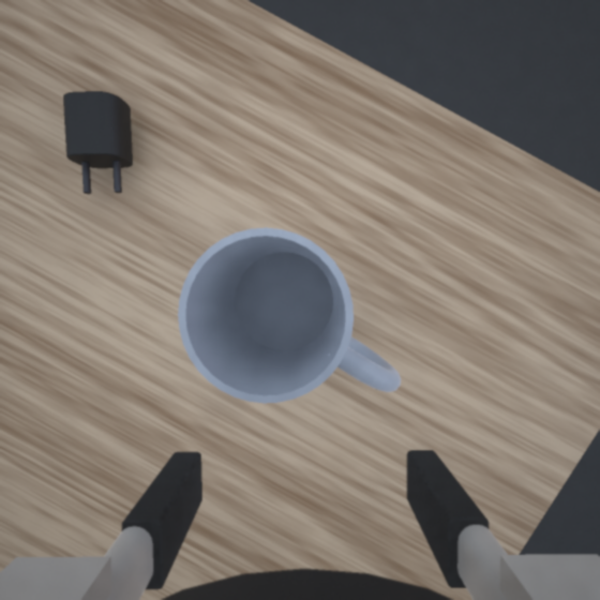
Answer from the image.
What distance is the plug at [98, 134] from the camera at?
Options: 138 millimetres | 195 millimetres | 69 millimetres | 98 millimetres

195 millimetres

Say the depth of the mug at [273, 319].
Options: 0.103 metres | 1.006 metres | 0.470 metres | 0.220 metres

0.220 metres

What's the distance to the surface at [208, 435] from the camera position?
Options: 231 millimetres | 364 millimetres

231 millimetres

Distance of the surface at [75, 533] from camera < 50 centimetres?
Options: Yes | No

Yes

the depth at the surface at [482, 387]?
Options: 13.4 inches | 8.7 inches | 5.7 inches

8.7 inches

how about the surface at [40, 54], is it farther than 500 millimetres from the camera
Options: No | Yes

No

